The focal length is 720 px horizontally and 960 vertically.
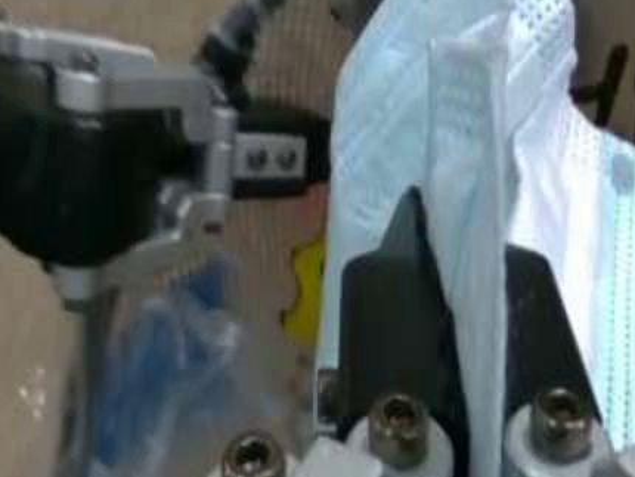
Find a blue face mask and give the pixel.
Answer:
(483, 195)

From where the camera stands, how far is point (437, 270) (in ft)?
0.415

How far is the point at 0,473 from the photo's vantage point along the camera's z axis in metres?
0.599

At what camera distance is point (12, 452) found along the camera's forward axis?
0.605 metres

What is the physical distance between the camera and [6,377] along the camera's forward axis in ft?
2.095
